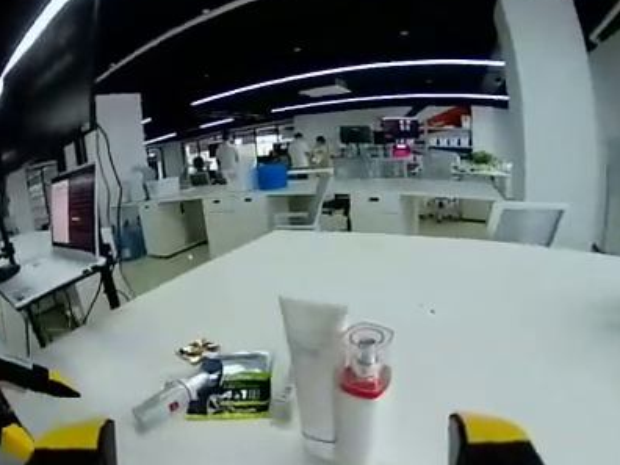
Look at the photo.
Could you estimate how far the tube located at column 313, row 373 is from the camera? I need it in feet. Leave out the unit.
0.9
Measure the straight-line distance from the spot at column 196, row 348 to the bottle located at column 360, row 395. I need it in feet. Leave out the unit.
1.3
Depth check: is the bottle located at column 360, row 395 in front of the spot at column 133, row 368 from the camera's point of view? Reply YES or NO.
YES
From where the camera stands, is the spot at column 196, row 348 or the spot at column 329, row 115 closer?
spot at column 196, row 348
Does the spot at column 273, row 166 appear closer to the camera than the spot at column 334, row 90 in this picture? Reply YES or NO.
YES
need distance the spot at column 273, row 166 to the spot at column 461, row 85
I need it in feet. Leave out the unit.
14.0
